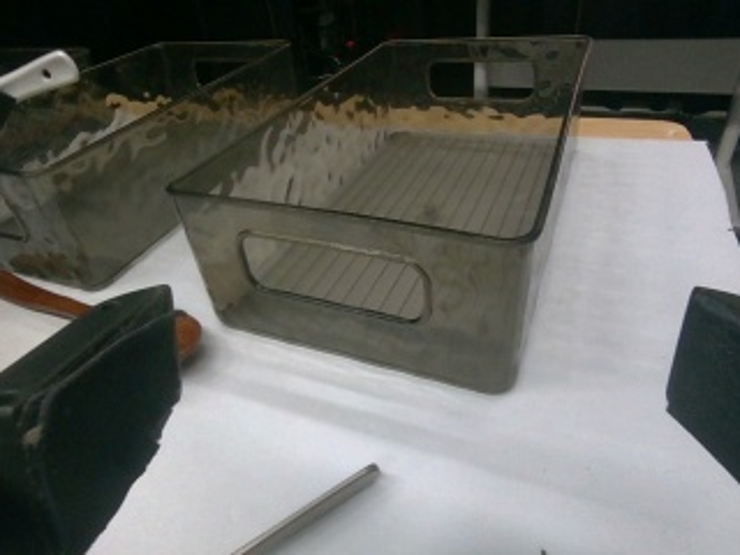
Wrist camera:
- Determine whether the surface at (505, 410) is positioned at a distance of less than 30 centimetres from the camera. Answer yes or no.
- Yes.
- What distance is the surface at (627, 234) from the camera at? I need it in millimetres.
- The surface at (627, 234) lies at roughly 286 millimetres from the camera.
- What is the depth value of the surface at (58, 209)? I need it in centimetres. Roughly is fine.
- The range from the camera to the surface at (58, 209) is 26 centimetres.
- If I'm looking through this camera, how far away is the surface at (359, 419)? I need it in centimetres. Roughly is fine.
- The camera sees the surface at (359, 419) at a depth of 20 centimetres.
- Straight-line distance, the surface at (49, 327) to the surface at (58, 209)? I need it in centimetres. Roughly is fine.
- Measured point to point, the surface at (49, 327) and the surface at (58, 209) are 6 centimetres apart.
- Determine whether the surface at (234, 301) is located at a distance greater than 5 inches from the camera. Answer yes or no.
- Yes.
